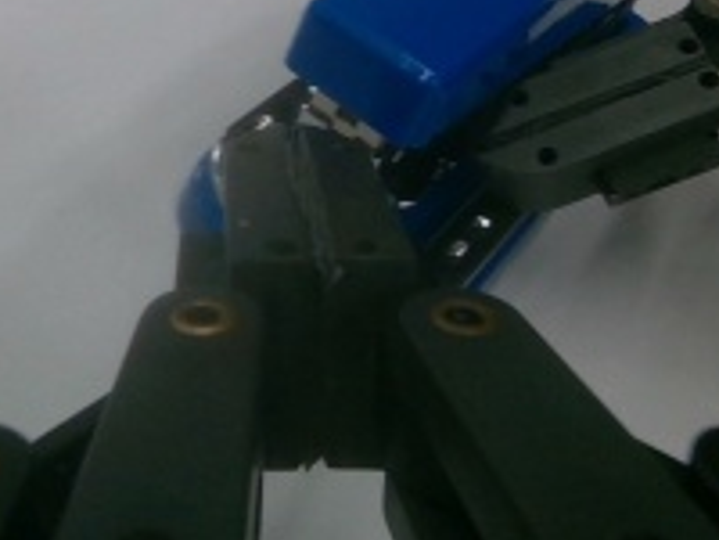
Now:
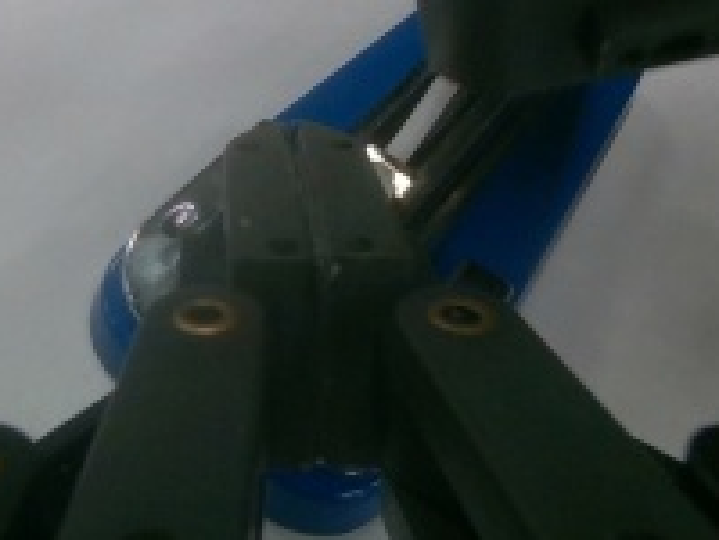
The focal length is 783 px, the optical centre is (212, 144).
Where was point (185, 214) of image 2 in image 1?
[264, 123]
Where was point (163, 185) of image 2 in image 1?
[237, 112]
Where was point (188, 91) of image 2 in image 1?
[258, 39]
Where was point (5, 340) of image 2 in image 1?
[108, 224]
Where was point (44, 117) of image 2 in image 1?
[135, 53]
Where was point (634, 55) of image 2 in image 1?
moved
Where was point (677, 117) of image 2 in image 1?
hidden
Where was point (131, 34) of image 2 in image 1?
out of view
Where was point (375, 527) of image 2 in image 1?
hidden
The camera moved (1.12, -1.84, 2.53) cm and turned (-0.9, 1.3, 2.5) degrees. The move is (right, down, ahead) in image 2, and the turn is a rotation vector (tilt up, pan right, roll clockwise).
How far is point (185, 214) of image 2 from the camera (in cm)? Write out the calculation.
Same point in image 1: (264, 123)
Lens distortion: small
Without the rotation = (264, 123) rotated by (0.9, -1.3, -2.5) degrees = (245, 109)
Disparity in y = 109 - 214 = -105 px
Pixels from centre = 109 - 144 = -35 px
Depth = (focal length * move down - pixels from centre * move ahead) / disparity = (783 * (-1.84) - (-35) * 2.53) / (-105) = (-1440.72 - (-88.55)) / (-105) = -1352.17 / (-105) = 12.9 cm
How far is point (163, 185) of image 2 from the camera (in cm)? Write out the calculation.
Same point in image 1: (237, 112)
Lens distortion: small
Without the rotation = (237, 112) rotated by (0.9, -1.3, -2.5) degrees = (218, 99)
Disparity in y = 99 - 185 = -86 px
Pixels from centre = 99 - 144 = -45 px
Depth = (focal length * move down - pixels from centre * move ahead) / disparity = (783 * (-1.84) - (-45) * 2.53) / (-86) = (-1440.72 - (-113.85)) / (-86) = -1326.87 / (-86) = 15.4 cm
